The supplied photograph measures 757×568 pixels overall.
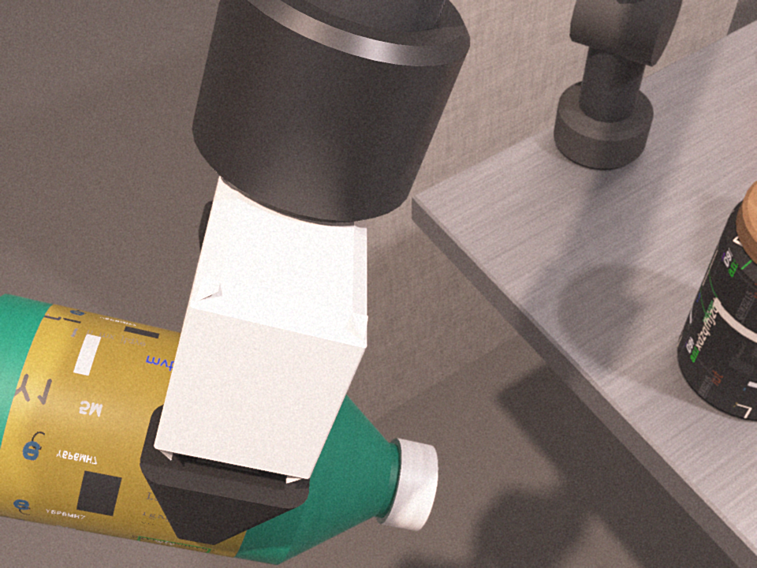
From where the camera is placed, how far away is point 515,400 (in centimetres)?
147.4

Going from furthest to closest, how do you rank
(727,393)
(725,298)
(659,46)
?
1. (659,46)
2. (727,393)
3. (725,298)

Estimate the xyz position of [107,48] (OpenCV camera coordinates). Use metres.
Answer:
(-0.635, -0.551, 2.089)

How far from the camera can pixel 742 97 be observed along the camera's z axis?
2.292 feet

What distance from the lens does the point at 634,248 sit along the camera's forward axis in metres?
0.61

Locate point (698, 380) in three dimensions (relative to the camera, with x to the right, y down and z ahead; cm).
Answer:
(18.8, 5.7, 52.4)

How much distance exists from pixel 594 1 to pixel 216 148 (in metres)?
0.43

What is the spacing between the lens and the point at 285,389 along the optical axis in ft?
0.65

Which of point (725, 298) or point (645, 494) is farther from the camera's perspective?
point (645, 494)

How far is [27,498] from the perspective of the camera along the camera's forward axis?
0.26 metres

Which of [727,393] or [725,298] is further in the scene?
[727,393]

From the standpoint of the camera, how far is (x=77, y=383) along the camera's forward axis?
261 millimetres

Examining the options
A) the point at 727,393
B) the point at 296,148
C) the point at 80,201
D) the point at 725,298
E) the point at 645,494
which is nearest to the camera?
the point at 296,148

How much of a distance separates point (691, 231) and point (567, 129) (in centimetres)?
11.3

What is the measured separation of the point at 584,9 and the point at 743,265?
214 mm

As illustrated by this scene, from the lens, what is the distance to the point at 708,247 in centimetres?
60.6

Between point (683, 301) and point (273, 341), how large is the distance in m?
0.45

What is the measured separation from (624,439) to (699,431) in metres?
0.04

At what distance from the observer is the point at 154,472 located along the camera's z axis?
8.57 inches

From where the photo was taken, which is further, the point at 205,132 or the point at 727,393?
the point at 727,393

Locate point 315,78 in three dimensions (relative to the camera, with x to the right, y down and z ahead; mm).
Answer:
(-13, -43, 186)

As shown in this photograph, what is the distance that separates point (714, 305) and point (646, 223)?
14.8cm

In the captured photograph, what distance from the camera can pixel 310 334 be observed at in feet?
0.62
